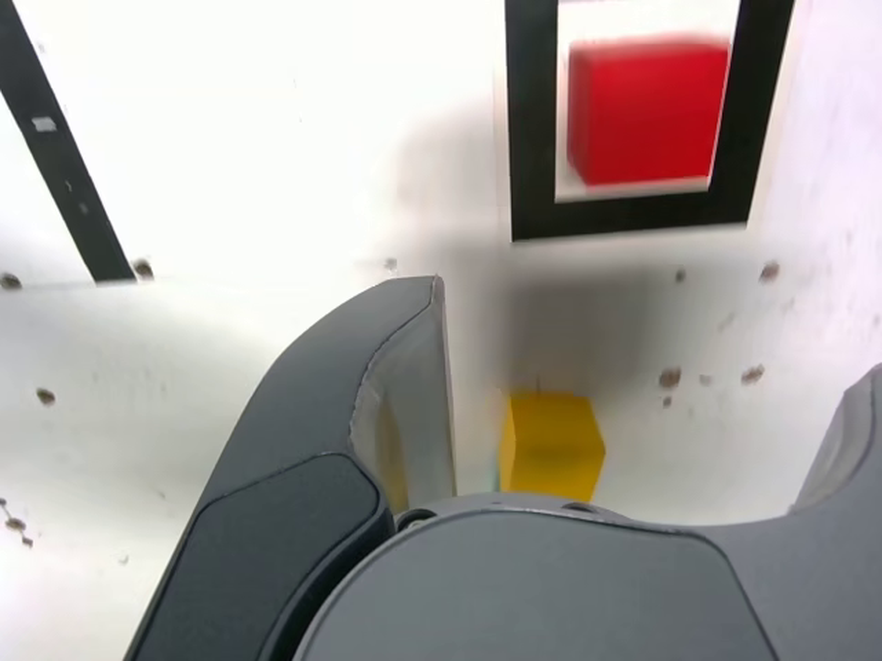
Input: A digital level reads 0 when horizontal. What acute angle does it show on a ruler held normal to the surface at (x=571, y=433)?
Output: 0 deg.
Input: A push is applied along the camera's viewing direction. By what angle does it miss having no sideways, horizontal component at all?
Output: 31 deg.
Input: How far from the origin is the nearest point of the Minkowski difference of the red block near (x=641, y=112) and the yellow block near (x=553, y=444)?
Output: 0.118 meters.
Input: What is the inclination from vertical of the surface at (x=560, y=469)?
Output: 86 deg.
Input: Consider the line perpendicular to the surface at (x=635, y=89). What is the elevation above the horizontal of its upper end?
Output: 88 deg.
